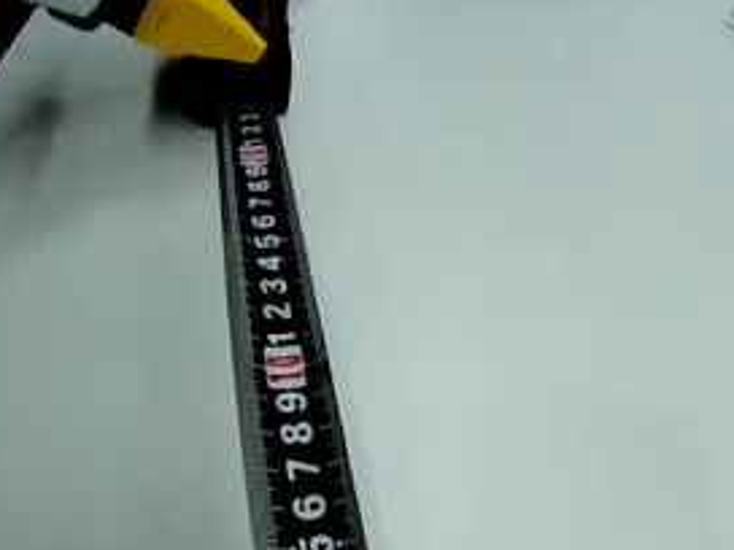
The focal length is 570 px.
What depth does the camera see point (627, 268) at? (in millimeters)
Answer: 182
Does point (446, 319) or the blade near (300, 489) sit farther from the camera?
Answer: point (446, 319)
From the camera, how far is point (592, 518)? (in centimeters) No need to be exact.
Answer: 13
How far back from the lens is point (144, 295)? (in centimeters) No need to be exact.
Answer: 18
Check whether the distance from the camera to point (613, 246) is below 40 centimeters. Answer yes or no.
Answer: yes
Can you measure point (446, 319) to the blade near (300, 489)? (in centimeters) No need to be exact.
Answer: 7
